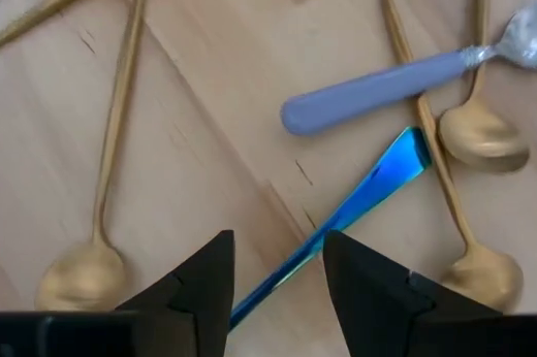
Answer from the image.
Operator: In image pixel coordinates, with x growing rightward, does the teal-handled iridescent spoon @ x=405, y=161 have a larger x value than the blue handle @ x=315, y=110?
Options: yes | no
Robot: yes
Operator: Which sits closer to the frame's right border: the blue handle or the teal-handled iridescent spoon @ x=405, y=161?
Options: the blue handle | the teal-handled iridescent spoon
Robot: the teal-handled iridescent spoon
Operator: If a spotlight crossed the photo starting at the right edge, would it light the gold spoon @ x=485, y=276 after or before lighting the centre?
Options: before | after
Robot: before
